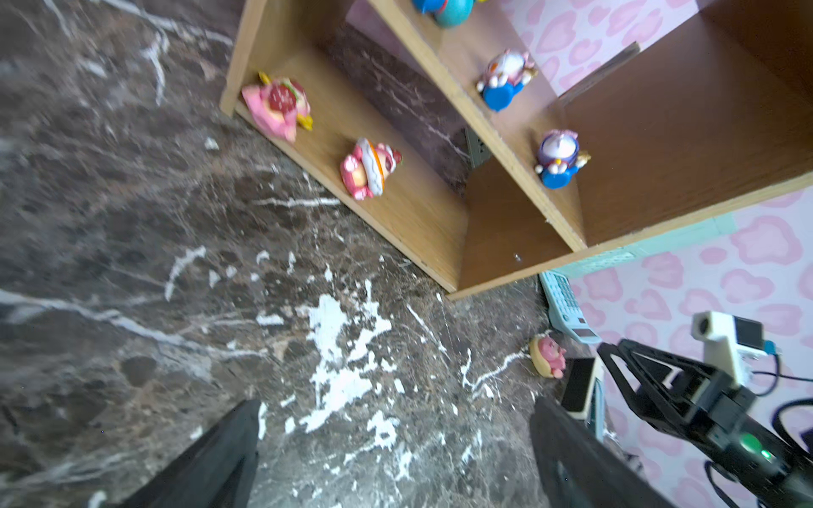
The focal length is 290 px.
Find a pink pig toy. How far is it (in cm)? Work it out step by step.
Location: (546, 352)
Opposite edges: (531, 355), (563, 356)
Span in the image = √((563 - 531)² + (356 - 355)²) = 32 px
Actual span ≈ 5.0 cm
Distance = focal length · actual span / span in the image = 290 · 5.0 / 32 = 45.3 cm
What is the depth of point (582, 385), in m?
0.49
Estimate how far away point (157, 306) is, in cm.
19.1
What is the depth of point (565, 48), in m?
0.57
